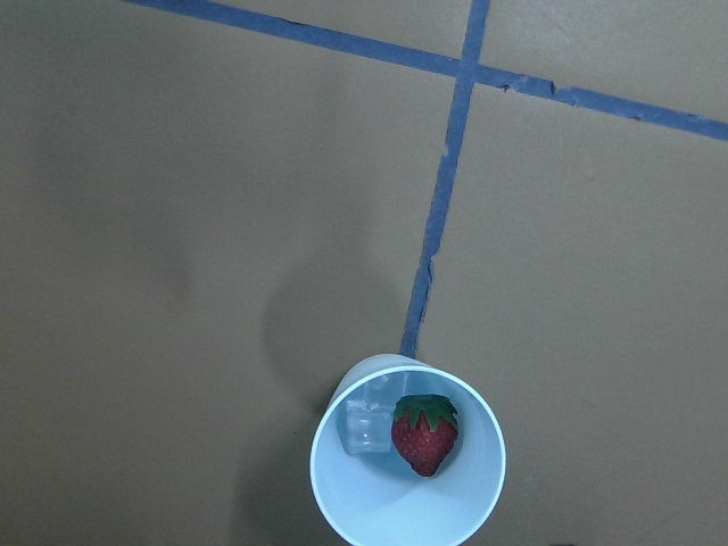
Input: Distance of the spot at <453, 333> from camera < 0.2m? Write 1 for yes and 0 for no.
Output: 0
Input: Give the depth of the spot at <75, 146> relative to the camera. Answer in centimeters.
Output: 27.4cm
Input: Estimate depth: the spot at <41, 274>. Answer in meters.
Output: 0.275m
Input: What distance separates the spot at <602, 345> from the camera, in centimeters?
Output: 29.5cm
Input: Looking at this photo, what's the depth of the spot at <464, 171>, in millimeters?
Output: 287mm
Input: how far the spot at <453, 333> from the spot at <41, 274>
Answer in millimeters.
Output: 220mm
